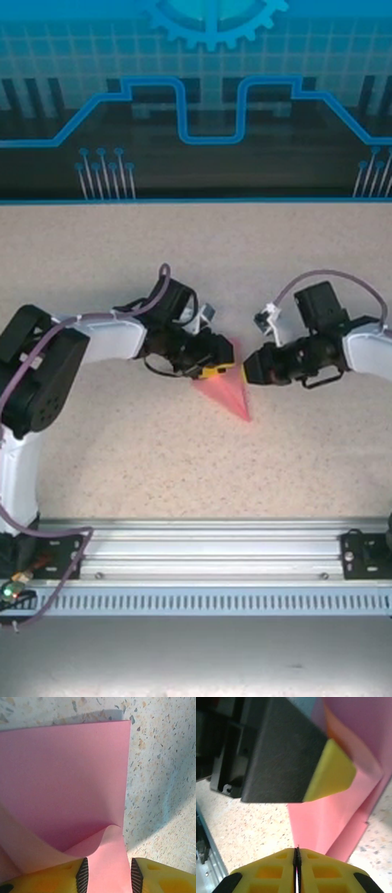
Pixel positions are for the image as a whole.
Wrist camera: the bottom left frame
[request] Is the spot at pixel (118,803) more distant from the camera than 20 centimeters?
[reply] no
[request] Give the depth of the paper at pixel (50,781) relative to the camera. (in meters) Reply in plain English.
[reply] The paper at pixel (50,781) sits 0.067 meters from the camera.
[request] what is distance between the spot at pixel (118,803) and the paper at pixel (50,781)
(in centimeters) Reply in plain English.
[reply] The segment joining the spot at pixel (118,803) and the paper at pixel (50,781) has a length of 4.4 centimeters.
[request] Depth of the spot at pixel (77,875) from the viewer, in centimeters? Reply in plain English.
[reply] Measured from the camera, the spot at pixel (77,875) is 7.0 centimeters away.
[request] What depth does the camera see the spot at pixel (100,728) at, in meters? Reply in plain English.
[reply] Looking through the camera, the spot at pixel (100,728) is about 0.076 meters away.
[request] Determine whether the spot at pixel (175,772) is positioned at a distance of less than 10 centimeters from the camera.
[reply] no
